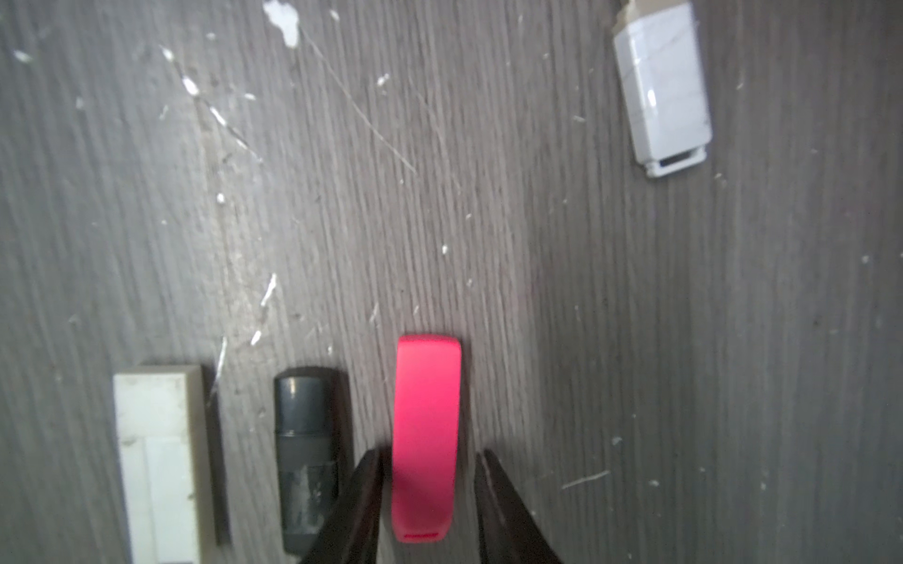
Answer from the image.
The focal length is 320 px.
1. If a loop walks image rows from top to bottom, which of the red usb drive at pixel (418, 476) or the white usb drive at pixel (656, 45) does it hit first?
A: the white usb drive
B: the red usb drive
A
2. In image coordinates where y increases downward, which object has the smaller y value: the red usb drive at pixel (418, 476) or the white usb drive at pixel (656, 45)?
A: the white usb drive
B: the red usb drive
A
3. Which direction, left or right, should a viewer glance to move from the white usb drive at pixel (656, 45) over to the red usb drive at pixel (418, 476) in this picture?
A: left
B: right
A
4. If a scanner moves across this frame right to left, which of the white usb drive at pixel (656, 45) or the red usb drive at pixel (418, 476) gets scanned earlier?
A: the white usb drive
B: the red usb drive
A
